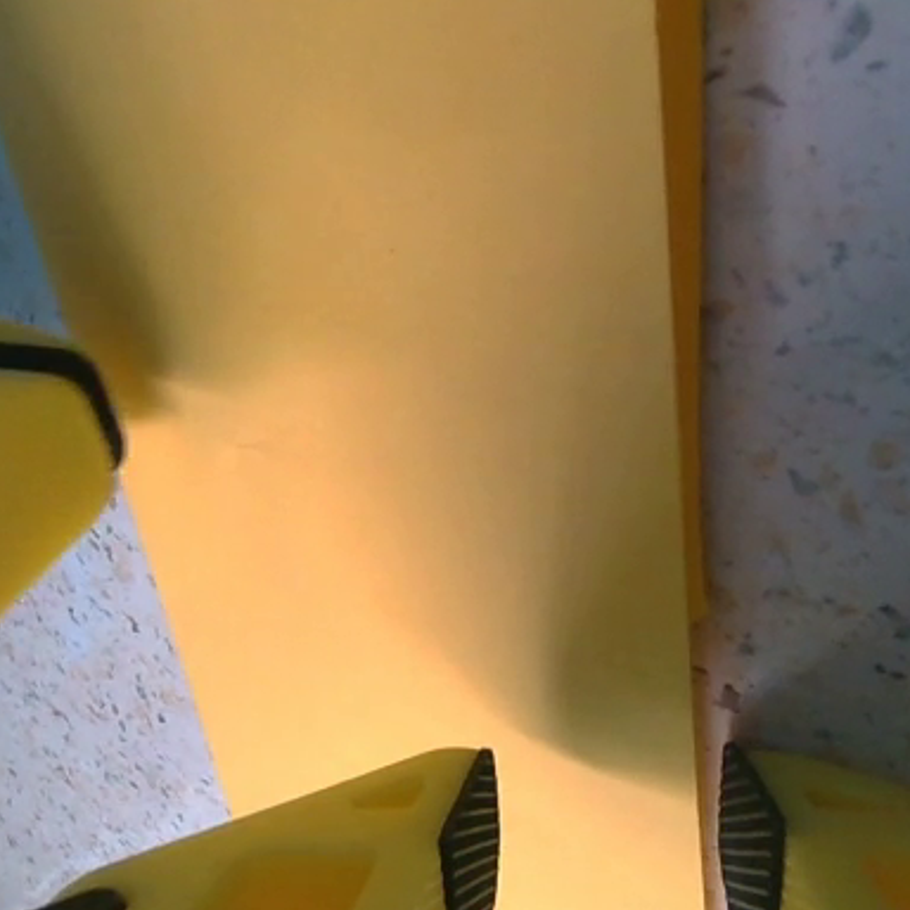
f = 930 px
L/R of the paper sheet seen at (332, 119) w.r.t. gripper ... Left
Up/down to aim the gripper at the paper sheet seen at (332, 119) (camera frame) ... Up
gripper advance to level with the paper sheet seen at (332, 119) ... 2.2 centimeters
